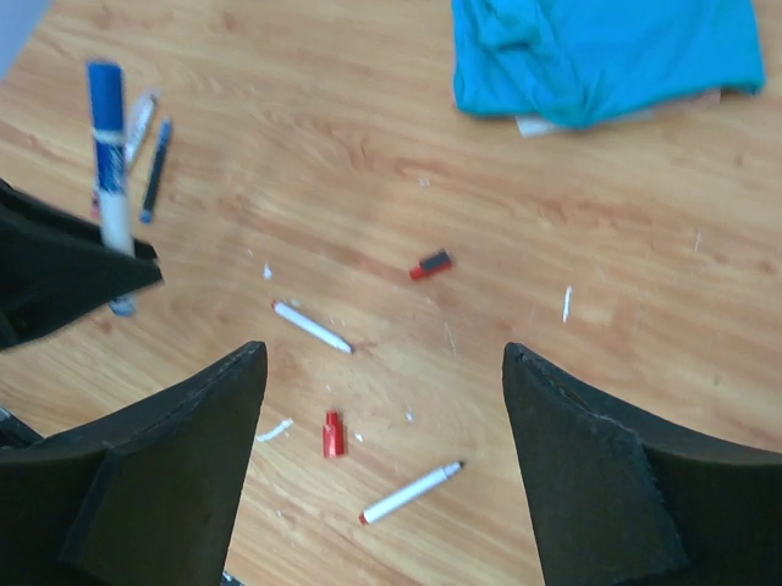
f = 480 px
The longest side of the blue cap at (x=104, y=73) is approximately 1.2 in.
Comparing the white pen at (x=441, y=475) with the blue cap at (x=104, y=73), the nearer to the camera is the blue cap.
